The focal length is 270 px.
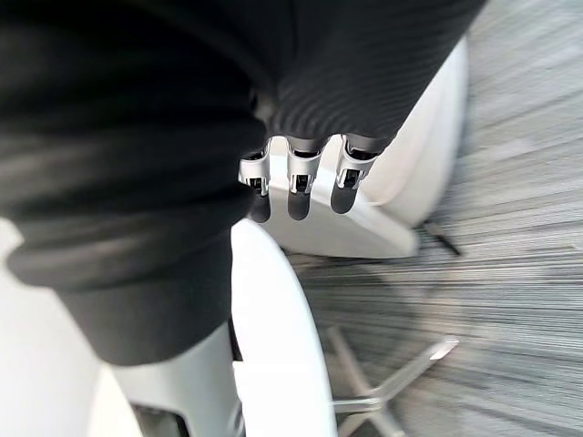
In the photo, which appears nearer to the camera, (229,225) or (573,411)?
(229,225)

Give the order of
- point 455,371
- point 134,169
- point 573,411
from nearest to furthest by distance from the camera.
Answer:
point 134,169
point 573,411
point 455,371

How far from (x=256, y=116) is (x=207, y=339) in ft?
0.167

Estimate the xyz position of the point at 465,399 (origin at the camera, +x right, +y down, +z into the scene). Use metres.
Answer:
(0.360, 0.337, 0.547)

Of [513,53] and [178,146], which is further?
[513,53]

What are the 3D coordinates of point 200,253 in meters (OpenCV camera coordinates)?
(-0.017, 0.005, 0.058)

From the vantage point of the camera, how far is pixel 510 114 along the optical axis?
1.979 feet

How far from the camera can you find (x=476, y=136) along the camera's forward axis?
64.6 centimetres

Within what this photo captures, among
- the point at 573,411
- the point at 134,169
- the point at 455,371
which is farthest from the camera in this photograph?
the point at 455,371

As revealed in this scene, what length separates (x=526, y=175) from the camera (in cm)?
55.6

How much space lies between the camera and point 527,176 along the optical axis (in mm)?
552

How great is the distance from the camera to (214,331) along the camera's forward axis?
0.216 feet

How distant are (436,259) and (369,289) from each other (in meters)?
0.194

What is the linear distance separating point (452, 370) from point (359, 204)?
1.375 feet

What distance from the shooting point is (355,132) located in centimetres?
8.6

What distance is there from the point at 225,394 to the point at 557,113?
780mm

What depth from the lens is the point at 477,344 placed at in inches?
21.78

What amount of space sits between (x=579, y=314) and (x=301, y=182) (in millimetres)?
592

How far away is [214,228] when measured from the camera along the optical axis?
0.057 m

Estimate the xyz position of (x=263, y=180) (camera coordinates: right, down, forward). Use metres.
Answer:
(-0.011, -0.026, 0.147)

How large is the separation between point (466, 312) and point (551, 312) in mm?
135

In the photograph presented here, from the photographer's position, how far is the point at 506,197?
57.1 cm

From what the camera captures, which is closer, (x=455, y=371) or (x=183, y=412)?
(x=183, y=412)
